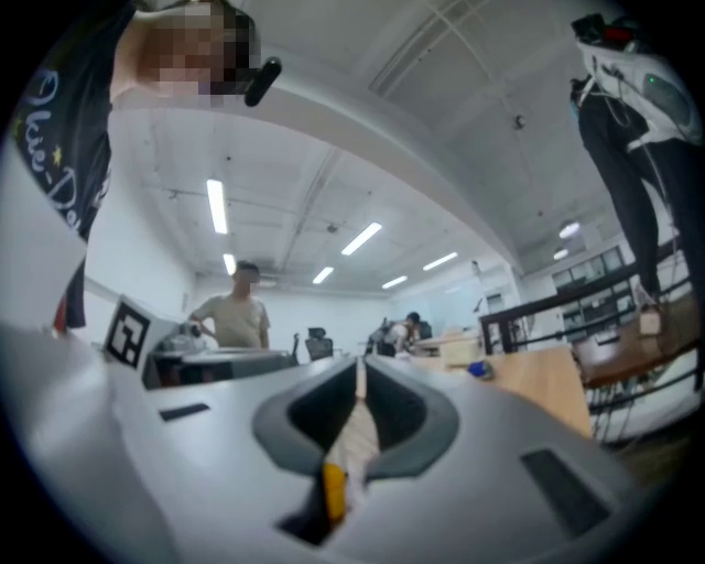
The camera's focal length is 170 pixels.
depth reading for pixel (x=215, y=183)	1.51 meters
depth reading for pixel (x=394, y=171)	1.14 meters
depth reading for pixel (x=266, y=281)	5.04 meters
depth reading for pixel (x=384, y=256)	5.93 meters
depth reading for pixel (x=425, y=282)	6.44 meters
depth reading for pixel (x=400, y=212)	3.76 meters
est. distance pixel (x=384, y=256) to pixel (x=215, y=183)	5.22 meters
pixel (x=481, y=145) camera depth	1.92 meters
